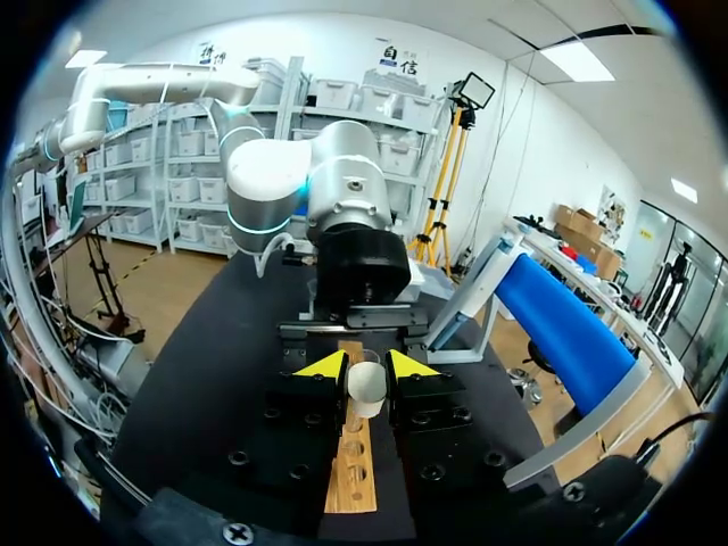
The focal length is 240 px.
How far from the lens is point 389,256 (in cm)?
15.8

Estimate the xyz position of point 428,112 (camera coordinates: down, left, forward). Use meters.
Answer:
(-1.151, -0.442, 1.487)

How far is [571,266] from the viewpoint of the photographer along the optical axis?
133.9cm

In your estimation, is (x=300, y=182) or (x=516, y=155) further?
(x=516, y=155)

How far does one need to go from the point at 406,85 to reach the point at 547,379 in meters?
2.810

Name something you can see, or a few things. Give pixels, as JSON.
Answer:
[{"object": "pale stopper", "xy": [366, 393]}]

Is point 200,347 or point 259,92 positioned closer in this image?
point 200,347

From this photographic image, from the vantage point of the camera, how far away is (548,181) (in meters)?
2.295

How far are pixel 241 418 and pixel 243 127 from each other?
0.510 metres

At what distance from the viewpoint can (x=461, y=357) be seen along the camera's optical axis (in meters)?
0.439

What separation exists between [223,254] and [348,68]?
6.881 ft

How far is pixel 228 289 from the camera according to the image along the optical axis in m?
0.510

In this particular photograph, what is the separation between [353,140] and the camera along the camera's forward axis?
0.281 m

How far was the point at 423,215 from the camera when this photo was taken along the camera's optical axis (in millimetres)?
1878

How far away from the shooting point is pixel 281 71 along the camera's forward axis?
1.398m

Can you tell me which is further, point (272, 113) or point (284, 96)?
point (272, 113)

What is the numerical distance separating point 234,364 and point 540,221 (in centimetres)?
250.7

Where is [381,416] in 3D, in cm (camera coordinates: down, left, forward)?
(23.1, -1.9, 31.6)
